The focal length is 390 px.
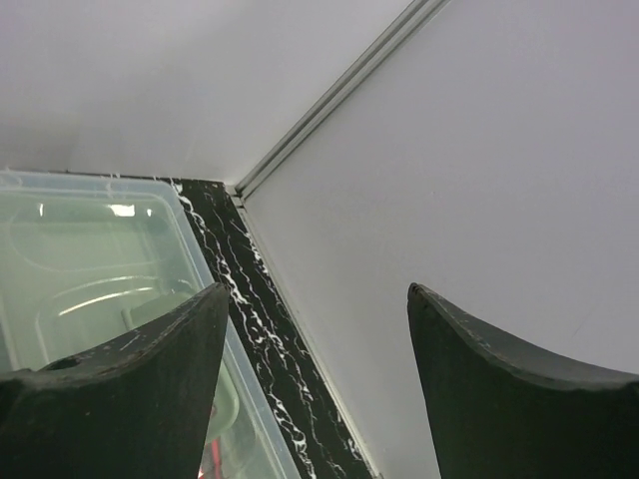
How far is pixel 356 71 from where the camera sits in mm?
695

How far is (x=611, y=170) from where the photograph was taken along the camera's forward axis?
526mm

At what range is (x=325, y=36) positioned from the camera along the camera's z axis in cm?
59.5

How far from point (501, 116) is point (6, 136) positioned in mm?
677

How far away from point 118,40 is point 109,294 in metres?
0.295

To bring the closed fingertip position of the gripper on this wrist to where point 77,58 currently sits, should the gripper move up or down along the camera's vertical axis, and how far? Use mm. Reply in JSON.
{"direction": "up", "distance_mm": 227}

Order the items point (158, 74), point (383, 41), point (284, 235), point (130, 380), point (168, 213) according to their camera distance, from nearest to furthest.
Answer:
point (130, 380), point (168, 213), point (158, 74), point (383, 41), point (284, 235)

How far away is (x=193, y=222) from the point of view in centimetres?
70.5

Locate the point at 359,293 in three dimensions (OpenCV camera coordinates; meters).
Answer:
(0.070, 0.096, 0.753)

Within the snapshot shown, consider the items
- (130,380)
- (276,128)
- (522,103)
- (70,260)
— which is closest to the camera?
(130,380)

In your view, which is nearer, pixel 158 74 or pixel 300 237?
pixel 158 74

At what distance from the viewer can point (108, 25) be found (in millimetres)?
417

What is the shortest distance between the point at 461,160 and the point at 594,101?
18.9 cm

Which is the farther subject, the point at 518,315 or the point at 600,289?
the point at 518,315

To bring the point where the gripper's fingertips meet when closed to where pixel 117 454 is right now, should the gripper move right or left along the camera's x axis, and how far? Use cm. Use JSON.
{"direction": "left", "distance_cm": 3.5}

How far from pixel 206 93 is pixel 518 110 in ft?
1.534

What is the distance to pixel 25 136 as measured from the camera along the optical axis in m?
0.489

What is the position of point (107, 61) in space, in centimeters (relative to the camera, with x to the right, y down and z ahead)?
(-25.3, -21.4, 45.3)

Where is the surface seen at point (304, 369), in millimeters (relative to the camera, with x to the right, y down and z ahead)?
(-35, 226, 700)

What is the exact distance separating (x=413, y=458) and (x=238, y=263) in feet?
1.599

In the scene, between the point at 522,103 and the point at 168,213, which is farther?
the point at 522,103

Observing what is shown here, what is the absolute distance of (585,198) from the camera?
1.785 feet

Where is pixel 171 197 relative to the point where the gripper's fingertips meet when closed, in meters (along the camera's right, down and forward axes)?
(-0.159, -0.069, 0.262)

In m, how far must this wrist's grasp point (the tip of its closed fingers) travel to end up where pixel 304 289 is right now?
0.682

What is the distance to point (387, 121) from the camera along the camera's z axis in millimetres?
693

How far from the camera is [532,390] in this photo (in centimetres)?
6.1

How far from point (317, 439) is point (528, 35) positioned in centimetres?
70.3
